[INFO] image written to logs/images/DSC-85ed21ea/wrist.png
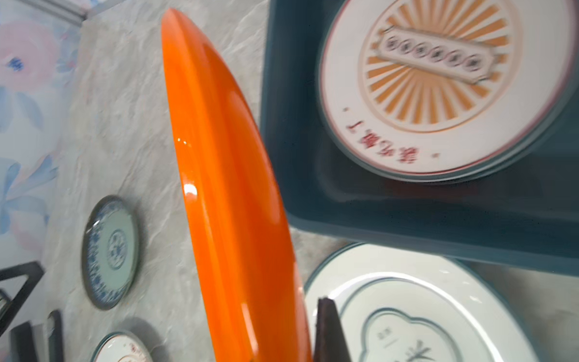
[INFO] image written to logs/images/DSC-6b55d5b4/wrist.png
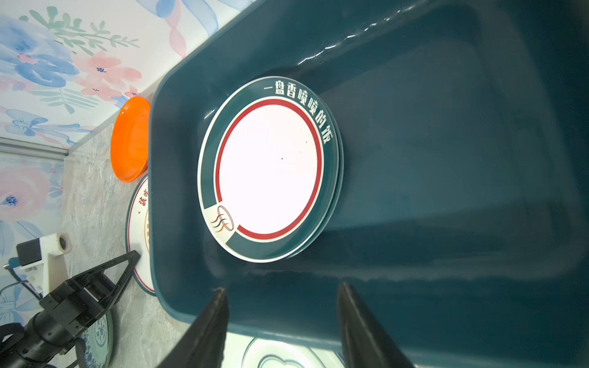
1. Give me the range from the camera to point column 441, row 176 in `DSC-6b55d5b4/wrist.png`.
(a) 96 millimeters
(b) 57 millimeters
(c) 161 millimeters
c
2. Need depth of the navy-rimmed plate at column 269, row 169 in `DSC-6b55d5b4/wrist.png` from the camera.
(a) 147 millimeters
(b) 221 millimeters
b
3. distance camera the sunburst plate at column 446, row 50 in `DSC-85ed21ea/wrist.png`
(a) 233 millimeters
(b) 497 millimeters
a
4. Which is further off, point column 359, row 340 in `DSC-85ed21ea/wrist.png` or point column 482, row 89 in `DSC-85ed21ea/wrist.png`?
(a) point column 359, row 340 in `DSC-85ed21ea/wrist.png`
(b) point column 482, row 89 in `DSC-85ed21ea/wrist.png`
a
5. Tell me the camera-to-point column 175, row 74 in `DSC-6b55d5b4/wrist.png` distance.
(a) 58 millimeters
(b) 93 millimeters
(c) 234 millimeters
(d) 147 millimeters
c
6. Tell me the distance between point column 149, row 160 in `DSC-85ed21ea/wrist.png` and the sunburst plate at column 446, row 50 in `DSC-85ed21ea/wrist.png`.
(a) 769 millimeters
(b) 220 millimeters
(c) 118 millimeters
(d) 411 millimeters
d
